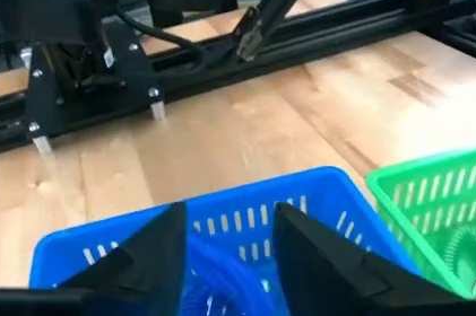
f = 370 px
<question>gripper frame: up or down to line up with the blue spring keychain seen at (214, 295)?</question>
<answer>Down</answer>
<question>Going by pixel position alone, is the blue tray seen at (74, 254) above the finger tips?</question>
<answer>No</answer>
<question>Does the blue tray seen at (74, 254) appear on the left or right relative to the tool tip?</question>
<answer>left</answer>
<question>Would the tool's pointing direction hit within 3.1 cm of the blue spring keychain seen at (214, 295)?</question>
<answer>No</answer>
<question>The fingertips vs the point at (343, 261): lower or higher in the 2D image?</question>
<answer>Higher</answer>
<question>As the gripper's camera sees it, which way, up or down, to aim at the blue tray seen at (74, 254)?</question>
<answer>down</answer>
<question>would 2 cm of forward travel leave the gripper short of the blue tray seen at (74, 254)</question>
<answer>Yes</answer>
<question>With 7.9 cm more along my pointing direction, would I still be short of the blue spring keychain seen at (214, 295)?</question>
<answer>No</answer>
